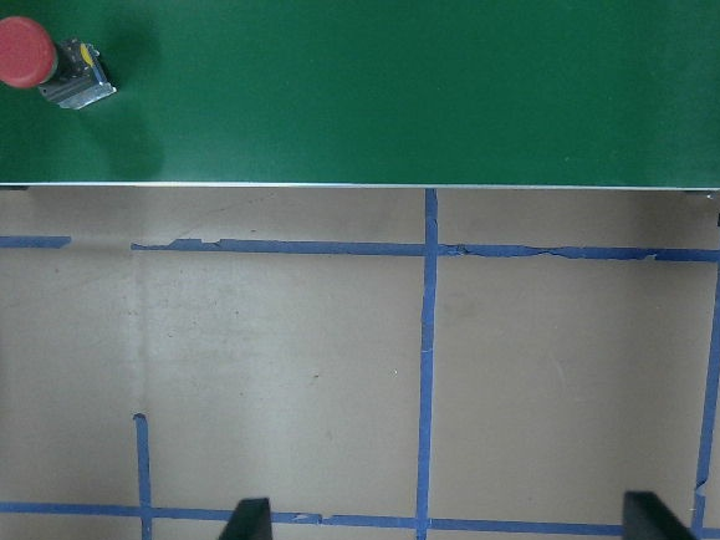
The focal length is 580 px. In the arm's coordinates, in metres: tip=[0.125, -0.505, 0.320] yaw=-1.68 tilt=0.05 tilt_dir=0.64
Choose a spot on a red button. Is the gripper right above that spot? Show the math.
Red button: pixel (26, 44)
Going straight down, the gripper lands at: (430, 339)
Gap right in the image ≈ -0.237 m
Gap up in the image ≈ 0.202 m
Image right, in the arm's axes = (cos(yaw), sin(yaw)) = (cos(-1.68), sin(-1.68)) = (-0.109, -0.994)
Image up, in the arm's axes = (-sin(yaw), cos(yaw)) = (0.994, -0.109)
Move = gap right · image right + gap up · image up = -0.237 · (-0.109, -0.994) + 0.202 · (0.994, -0.109) = (0.227, 0.214) m
Goal = tip + move = (0.125, -0.505) + (0.227, 0.214) = (0.352, -0.291) m
Distance to move = √(0.227² + 0.214²) = 0.312 m
Lined up (within 0.02 m)? 0.312 ≥ 0.02, so no
